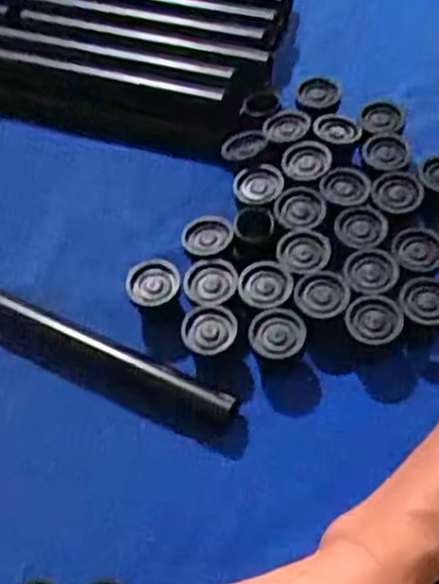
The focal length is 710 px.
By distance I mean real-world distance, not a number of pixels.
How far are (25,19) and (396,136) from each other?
1.061 feet

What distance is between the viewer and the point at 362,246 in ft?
1.569

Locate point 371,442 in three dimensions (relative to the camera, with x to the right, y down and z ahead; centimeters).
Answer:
(9.8, 9.7, 44.7)

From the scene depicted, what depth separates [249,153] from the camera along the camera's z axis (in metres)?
0.523

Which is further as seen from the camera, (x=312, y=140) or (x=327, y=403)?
(x=312, y=140)

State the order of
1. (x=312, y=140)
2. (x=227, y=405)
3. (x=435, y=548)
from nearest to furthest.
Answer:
1. (x=435, y=548)
2. (x=227, y=405)
3. (x=312, y=140)

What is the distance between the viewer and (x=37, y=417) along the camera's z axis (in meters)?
0.468

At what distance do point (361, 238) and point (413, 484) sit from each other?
0.605ft

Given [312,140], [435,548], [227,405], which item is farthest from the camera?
[312,140]

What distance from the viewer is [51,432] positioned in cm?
46.0

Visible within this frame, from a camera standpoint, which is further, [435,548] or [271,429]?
[271,429]

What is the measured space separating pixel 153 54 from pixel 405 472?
383mm

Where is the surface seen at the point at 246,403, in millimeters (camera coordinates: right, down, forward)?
(17, 70, 442)

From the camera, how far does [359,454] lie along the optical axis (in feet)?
1.468

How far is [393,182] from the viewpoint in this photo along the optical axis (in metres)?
0.504

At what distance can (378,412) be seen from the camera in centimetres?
44.7

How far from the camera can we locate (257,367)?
44.2 cm

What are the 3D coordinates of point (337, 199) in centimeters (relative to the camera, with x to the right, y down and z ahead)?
(8.2, -6.4, 49.9)

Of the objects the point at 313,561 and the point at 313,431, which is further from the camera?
the point at 313,431

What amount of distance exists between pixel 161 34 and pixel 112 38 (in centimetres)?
4.0

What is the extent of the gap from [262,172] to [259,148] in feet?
0.071

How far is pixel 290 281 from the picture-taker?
465mm

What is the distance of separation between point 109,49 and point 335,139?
0.651 feet
